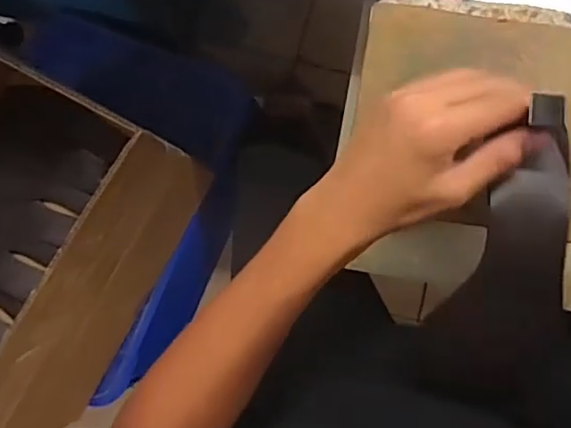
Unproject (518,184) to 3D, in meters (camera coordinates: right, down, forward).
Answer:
(0.139, -0.019, 0.325)

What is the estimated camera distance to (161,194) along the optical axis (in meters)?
0.77

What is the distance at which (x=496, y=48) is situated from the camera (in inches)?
15.07

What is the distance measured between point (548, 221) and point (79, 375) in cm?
72.1

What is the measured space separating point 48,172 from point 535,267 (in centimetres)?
79.4

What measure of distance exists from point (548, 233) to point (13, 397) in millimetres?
639

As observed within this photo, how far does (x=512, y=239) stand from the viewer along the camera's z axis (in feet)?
1.09

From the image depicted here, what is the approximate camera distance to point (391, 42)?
0.39 metres

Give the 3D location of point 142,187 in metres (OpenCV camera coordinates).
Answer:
(-0.174, -0.037, 0.705)

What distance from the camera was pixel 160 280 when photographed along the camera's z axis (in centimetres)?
96.8

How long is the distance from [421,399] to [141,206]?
0.46m

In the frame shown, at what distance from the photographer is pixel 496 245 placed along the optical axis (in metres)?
0.34

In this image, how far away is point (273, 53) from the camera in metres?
1.36

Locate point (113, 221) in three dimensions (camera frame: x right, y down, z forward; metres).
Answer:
(-0.202, 0.004, 0.683)

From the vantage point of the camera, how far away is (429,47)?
1.255 ft

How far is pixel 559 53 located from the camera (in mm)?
382
